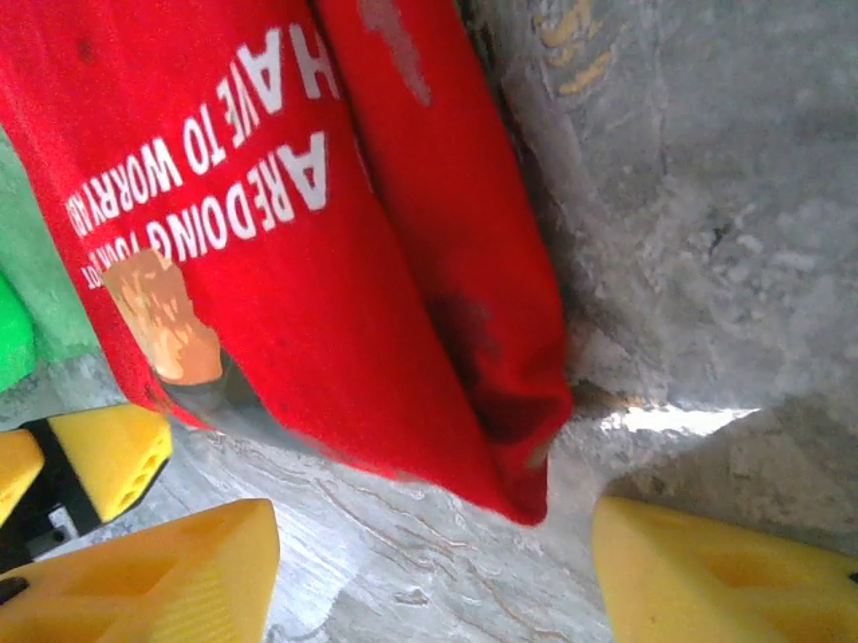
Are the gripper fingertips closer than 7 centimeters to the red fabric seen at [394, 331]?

yes

